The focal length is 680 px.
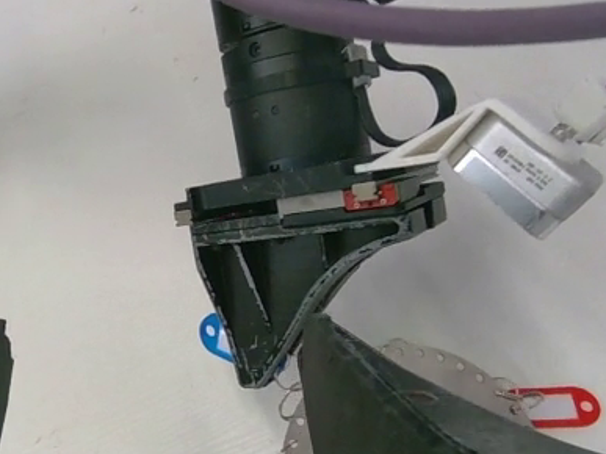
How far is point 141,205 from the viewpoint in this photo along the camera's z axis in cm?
50.7

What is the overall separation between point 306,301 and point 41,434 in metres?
0.223

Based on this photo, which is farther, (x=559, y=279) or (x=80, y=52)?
(x=80, y=52)

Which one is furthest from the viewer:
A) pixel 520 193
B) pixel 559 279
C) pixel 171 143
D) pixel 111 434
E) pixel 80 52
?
pixel 80 52

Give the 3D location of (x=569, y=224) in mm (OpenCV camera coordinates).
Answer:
(160, -1, 461)

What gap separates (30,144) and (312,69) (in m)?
0.373

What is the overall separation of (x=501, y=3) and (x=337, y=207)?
387 mm

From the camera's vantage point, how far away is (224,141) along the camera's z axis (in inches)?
21.11

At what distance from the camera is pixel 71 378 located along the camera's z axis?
429 millimetres

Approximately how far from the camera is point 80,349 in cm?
44.1

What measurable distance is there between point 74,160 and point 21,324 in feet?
0.508

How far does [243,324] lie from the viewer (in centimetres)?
32.2

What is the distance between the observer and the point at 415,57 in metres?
0.564

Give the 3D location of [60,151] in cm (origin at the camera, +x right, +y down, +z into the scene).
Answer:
(-20.7, -6.6, 55.3)

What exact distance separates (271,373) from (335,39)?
0.155m

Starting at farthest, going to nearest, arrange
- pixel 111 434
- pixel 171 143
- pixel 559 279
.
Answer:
pixel 171 143 → pixel 559 279 → pixel 111 434

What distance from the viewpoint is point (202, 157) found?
0.529m

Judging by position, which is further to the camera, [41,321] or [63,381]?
[41,321]

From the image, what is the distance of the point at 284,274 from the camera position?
30.3 centimetres

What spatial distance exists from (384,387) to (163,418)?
332 mm

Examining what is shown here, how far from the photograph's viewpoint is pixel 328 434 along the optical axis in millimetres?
128

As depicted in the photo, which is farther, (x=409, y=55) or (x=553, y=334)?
(x=409, y=55)

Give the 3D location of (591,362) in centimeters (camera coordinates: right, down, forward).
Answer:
(15.4, 7.5, 40.8)
